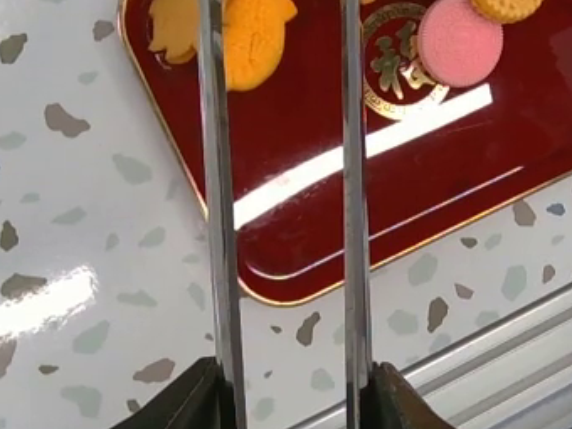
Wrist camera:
Between saying the cookies seen at (458, 37) is on the photo's right and saying it is on the photo's left, which is the mistake, the second or the first?
=> the second
Scanning sideways across the image, starting from which edge, right or left, would the cookies seen at (458, 37) turn up later?
=> left
